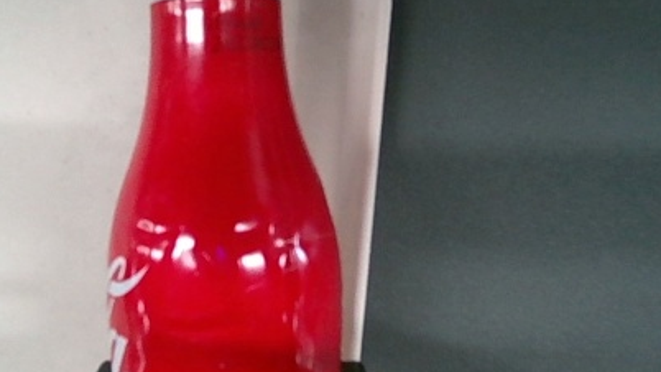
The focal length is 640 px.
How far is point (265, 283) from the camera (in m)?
0.118
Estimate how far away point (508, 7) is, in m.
0.177
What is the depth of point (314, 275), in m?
0.124
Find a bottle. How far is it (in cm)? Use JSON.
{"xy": [226, 260], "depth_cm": 11.7}
